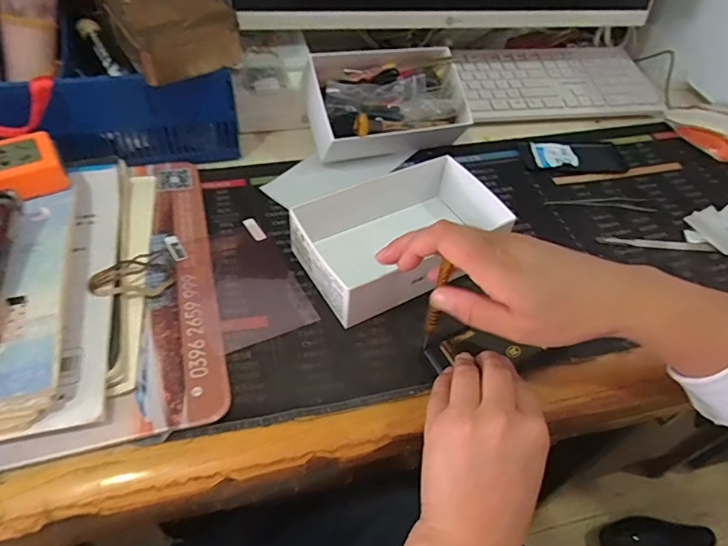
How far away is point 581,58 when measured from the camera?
27.28 inches

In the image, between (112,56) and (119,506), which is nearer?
(119,506)

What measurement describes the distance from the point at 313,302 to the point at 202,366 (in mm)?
106

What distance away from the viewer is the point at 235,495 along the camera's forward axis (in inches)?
13.76

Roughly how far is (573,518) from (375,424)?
0.906m

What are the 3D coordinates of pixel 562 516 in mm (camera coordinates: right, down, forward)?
(416, 511, 1064)

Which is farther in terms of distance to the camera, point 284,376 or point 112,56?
point 112,56

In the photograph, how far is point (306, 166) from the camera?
54.7 cm

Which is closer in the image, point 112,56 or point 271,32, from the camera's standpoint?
point 112,56

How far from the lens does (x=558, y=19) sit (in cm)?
61.7

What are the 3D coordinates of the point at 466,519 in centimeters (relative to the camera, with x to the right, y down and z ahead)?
(5.9, 14.3, 29.3)

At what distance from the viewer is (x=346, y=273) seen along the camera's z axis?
52.6cm

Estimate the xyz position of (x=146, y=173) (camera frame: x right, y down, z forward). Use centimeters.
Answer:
(-22.3, -10.2, 51.9)

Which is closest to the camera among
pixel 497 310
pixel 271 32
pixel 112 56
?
pixel 497 310

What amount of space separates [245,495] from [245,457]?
0.026 metres

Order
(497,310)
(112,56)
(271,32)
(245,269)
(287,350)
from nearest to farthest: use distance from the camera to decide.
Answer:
(497,310)
(287,350)
(245,269)
(112,56)
(271,32)

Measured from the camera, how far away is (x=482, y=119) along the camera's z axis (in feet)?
2.027

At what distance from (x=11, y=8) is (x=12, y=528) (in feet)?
1.429

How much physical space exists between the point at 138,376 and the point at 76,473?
0.072m

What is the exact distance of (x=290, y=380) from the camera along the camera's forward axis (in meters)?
0.391

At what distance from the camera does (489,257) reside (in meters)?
0.302

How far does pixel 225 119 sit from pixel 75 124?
13.8 centimetres

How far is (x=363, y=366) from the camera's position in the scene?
40.4 cm
